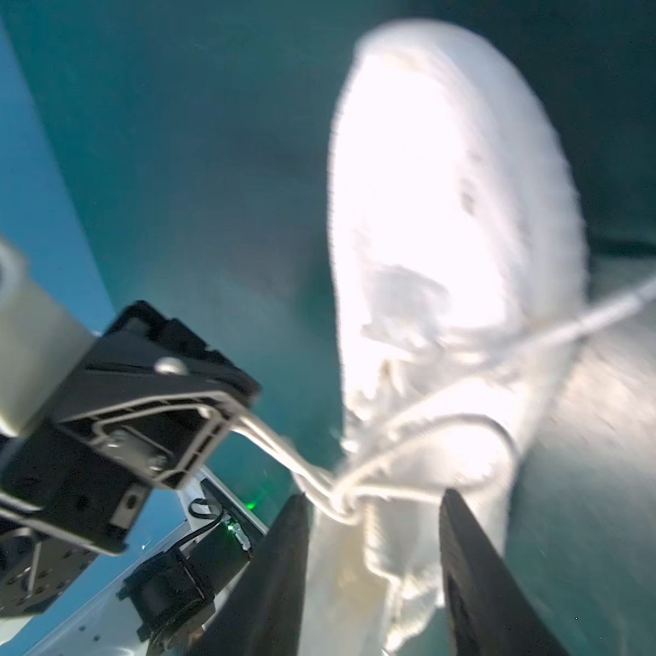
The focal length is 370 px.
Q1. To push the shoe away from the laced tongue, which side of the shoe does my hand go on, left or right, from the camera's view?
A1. left

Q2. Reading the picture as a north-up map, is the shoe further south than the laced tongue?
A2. no

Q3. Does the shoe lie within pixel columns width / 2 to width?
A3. yes

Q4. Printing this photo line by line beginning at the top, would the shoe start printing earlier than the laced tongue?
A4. yes

